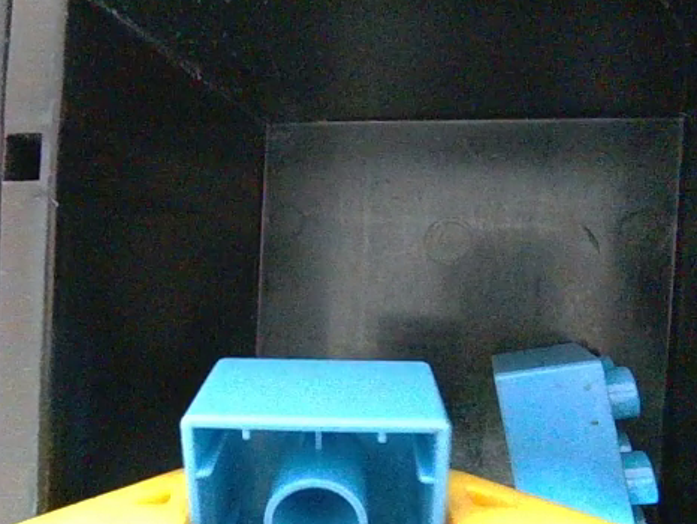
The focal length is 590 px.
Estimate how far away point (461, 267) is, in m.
0.140
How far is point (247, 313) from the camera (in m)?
0.147
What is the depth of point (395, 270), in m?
0.144
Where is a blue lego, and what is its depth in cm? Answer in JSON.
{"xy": [316, 458], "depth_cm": 7.6}
